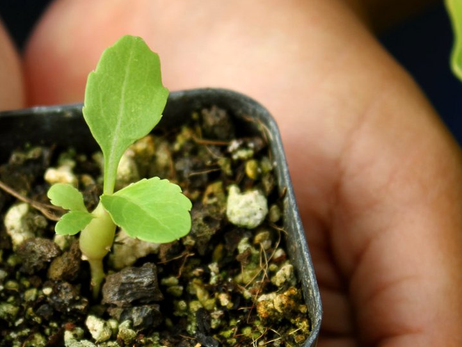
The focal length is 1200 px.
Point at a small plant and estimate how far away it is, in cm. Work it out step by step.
Position in the image: (114, 131)
Edge pixels: (95, 295), (130, 36)
Apparent span = sqrt((130 - 95)**2 + (295 - 36)**2) = 261 px
Actual span ~ 4.4 cm
Distance = focal length * actual span / apparent span = 1200 * 4.4 / 261 = 20.2 cm
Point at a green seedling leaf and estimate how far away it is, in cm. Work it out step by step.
Position in the image: (123, 100)
Edge pixels: (105, 193), (136, 36)
Apparent span = sqrt((136 - 105)**2 + (193 - 36)**2) = 160 px
Actual span ~ 2.7 cm
Distance = focal length * actual span / apparent span = 1200 * 2.7 / 160 = 20.2 cm
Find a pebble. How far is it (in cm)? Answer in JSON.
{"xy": [132, 286], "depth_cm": 20.3}
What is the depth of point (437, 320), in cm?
23.1
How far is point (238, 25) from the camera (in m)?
0.269
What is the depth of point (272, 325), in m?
0.203
